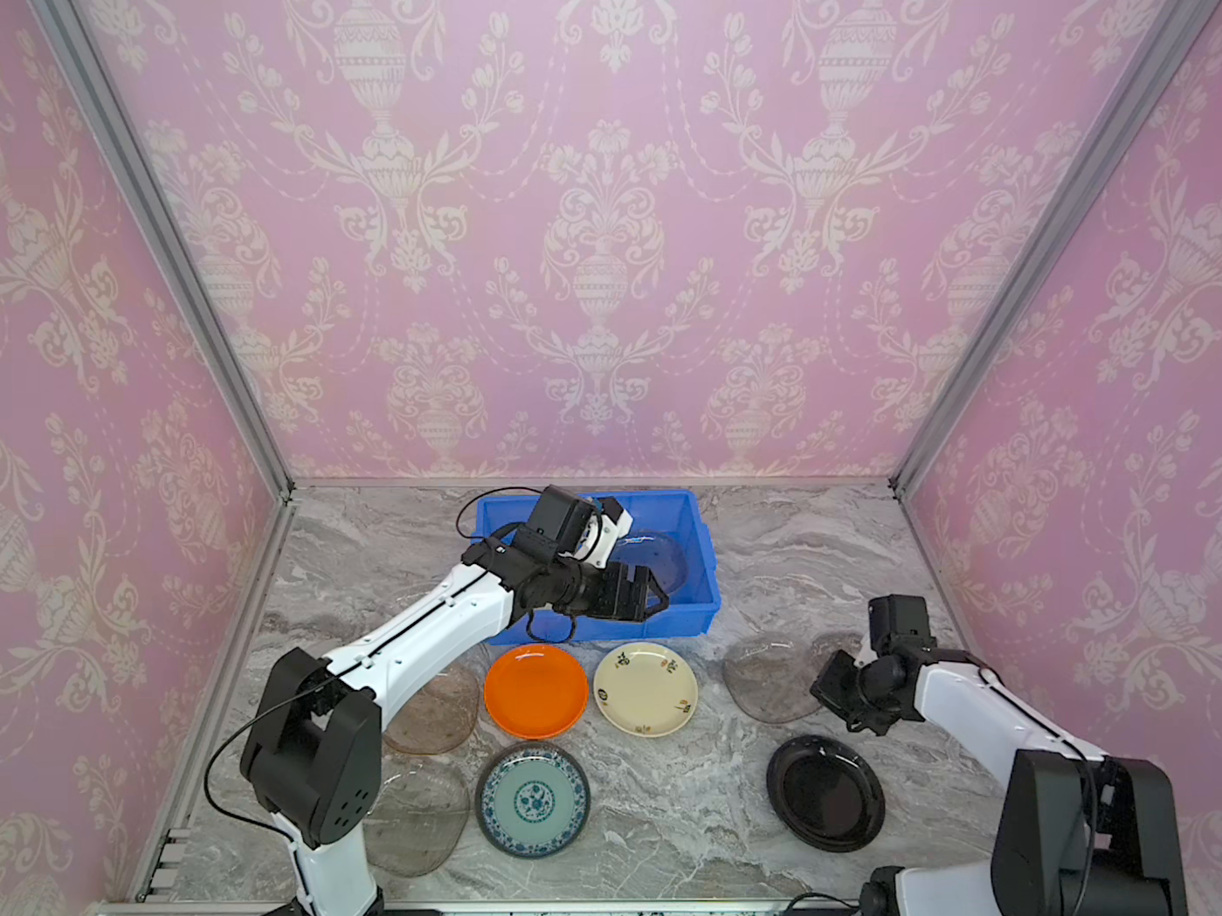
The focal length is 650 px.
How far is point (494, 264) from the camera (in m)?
0.943
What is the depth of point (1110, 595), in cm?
81.4
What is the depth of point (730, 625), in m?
1.038
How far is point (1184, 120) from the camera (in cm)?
71.9
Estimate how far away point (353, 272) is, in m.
0.954
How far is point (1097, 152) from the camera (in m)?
0.793
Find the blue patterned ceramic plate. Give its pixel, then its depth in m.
(533, 801), 0.858 m
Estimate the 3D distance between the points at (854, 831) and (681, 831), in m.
0.215
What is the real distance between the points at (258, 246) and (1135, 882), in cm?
115.2
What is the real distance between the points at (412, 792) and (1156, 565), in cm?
95.3
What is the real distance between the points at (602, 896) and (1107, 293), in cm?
98.2
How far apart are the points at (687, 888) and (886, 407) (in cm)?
85.6
